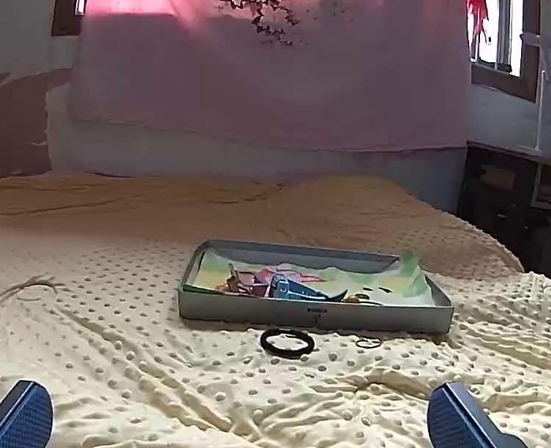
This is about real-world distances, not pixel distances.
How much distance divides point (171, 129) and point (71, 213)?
0.46m

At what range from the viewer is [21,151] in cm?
134.6

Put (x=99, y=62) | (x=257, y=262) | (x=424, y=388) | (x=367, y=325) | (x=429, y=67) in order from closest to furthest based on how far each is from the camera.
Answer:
(x=424, y=388) → (x=367, y=325) → (x=257, y=262) → (x=99, y=62) → (x=429, y=67)

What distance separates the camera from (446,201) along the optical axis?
5.166 ft

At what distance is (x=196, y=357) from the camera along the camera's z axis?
1.447 feet

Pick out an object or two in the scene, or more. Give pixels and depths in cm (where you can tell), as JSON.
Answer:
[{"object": "grey shallow tray", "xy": [312, 317], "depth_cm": 52.4}, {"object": "black ring band", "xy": [287, 342]}, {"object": "pink cloth", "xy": [268, 39], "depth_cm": 137.1}]

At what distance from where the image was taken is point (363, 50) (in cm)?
140.6

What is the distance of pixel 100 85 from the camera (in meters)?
1.32

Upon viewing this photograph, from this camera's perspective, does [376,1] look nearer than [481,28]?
Yes

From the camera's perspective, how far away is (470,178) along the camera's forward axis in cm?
150.7

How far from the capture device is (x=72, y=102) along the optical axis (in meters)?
1.32

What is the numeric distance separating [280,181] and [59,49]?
2.835 feet

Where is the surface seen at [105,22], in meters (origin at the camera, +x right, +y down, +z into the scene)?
(-0.532, -0.662, 1.279)

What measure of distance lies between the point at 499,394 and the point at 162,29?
1.34 metres

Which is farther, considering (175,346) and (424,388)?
(175,346)

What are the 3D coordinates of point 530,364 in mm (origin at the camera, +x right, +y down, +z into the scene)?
(324, 168, 481)

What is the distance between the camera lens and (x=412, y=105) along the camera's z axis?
145.3 cm

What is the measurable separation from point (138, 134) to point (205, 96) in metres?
0.25
